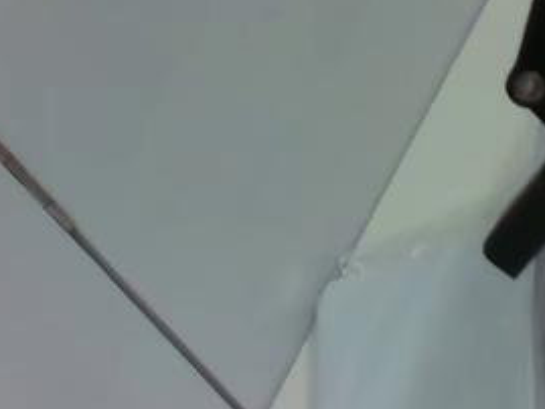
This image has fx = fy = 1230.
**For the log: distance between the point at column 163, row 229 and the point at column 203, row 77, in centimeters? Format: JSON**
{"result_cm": 5.6}

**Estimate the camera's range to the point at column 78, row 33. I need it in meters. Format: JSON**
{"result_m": 0.393}

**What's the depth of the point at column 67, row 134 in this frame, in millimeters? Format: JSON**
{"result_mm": 394}

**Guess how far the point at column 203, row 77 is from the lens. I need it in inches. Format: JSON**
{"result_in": 17.2}

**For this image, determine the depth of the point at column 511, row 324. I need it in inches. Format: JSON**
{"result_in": 17.2}

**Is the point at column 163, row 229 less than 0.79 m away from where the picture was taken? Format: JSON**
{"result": true}

